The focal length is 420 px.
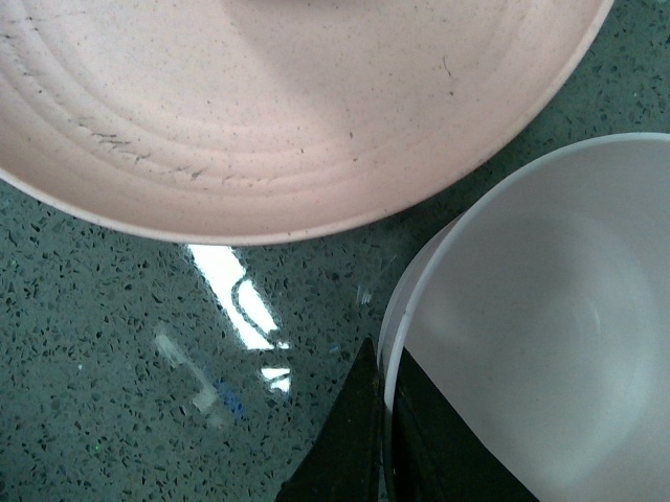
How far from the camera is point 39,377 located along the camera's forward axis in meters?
0.143

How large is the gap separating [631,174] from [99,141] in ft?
0.502

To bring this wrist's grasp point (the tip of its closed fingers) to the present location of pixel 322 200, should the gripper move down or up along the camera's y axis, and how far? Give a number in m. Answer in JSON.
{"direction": "up", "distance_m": 0.039}

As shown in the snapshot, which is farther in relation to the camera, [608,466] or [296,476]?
[608,466]

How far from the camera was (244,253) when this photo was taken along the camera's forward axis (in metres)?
0.145

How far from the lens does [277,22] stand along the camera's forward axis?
141 millimetres

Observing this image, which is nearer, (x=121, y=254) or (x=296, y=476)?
(x=296, y=476)

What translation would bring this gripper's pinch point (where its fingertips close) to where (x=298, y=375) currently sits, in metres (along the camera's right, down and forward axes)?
(-0.020, 0.018, 0.041)

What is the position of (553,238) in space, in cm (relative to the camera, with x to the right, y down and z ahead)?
(6.8, -0.5, 13.0)

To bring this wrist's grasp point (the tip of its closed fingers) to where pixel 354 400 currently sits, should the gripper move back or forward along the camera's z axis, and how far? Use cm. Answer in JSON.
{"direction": "back", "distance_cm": 2.3}

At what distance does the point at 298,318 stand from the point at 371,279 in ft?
0.092

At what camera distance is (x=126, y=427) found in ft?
0.466

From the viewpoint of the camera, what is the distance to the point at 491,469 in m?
0.063

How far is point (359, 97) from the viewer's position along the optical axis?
0.139m

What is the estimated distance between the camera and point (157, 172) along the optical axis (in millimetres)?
131

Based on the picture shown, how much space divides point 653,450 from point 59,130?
8.34 inches

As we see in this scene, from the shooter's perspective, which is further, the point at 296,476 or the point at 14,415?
the point at 14,415

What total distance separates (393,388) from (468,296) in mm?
59

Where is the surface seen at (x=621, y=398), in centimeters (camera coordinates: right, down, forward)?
(9.4, 4.7, 13.6)

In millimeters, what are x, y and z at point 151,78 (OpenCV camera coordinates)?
(-62, -60, 139)

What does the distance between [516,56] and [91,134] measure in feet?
0.454

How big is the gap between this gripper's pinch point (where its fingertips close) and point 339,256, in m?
0.050

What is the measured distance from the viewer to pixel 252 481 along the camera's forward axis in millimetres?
141

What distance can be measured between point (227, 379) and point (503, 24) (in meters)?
0.151

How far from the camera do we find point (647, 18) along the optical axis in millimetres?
148
